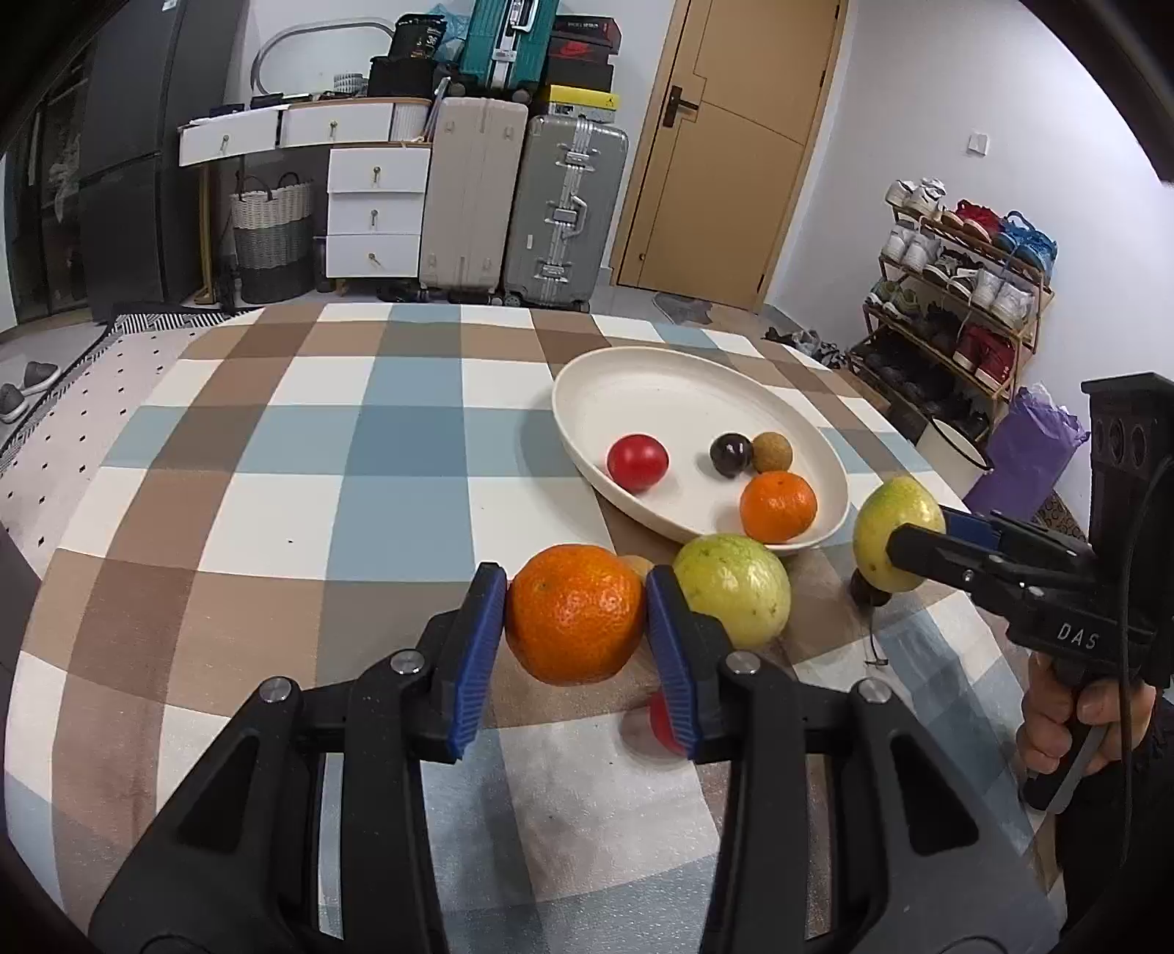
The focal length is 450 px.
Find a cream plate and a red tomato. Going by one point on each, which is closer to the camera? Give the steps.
Cream plate: pixel (679, 398), depth ≈ 39.7 cm
Red tomato: pixel (637, 459), depth ≈ 27.5 cm
Compare the depths: 27.5 < 39.7
Answer: red tomato
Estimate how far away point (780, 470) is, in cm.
31.6
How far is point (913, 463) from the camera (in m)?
0.43
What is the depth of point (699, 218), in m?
2.31
